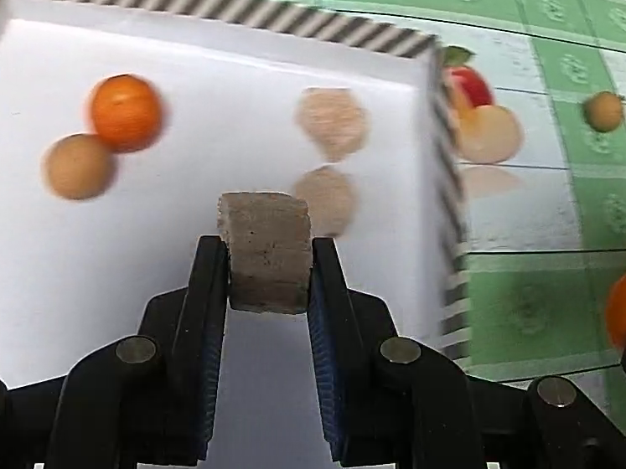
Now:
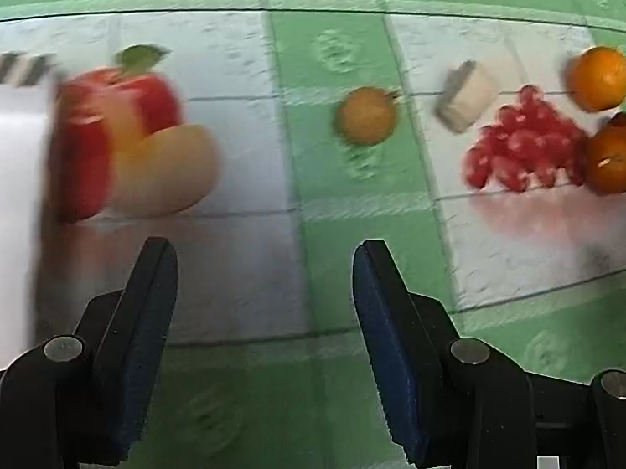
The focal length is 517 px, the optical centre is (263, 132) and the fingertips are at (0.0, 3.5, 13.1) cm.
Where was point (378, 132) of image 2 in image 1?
[612, 124]
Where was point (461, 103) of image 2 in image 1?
out of view
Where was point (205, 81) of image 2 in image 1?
[502, 77]
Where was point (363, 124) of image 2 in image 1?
[606, 116]
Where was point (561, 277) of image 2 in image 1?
out of view
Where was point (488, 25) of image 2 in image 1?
out of view
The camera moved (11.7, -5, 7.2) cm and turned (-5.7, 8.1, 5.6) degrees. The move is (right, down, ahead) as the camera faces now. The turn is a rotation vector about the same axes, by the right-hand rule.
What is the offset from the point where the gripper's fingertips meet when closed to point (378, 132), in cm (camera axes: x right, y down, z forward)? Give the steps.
In image 1: (612, 124)
Lens distortion: too large to triangulate
Depth ≈ 19.7 cm
Right of the camera = (x − centre x) × depth / focal length = (378 − 263) × 19.7 / 517 = 4.4 cm
Down from the camera = (y − centre y) × depth / focal length = (132 − 132) × 19.7 / 517 = 0.0 cm
From the fingertips = (right, down, depth) − fingertips = (4.4, 0.0, 19.7) − (0.0, 3.5, 13.1) = (4.4, -3.5, 6.6) cm
Would the fingertips close on that exact spot? no
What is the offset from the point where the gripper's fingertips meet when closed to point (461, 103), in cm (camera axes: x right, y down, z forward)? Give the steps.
In image 1: out of view, so can't triangulate
Depth ≈ 20.1 cm
Right of the camera ≈ 8.1 cm
Down from the camera ≈ -1.2 cm
From the fingertips = (right, down, depth) − fingertips = (8.1, -1.2, 20.1) − (0.0, 3.5, 13.1) = (8.1, -4.7, 7.0) cm
Would the fingertips close on that exact spot? no
